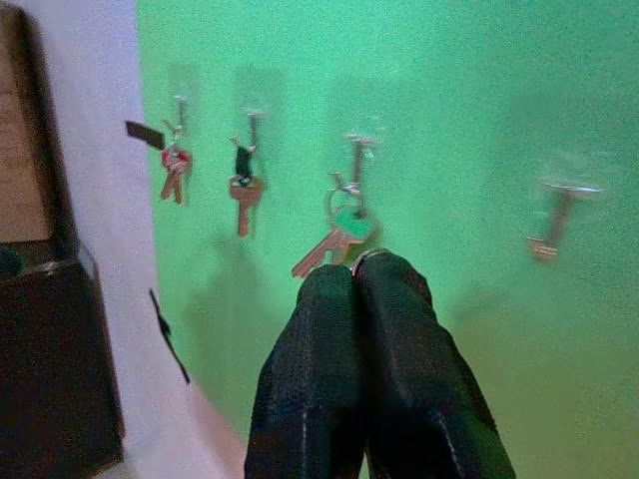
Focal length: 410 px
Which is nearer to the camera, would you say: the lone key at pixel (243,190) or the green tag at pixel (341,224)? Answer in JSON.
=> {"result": "green tag"}
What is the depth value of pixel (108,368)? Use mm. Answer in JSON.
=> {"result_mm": 868}
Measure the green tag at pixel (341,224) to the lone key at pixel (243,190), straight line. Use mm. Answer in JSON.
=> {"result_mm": 84}
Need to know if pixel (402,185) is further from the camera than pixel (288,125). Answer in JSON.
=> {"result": false}
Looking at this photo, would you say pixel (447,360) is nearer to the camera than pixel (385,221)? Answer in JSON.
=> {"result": true}
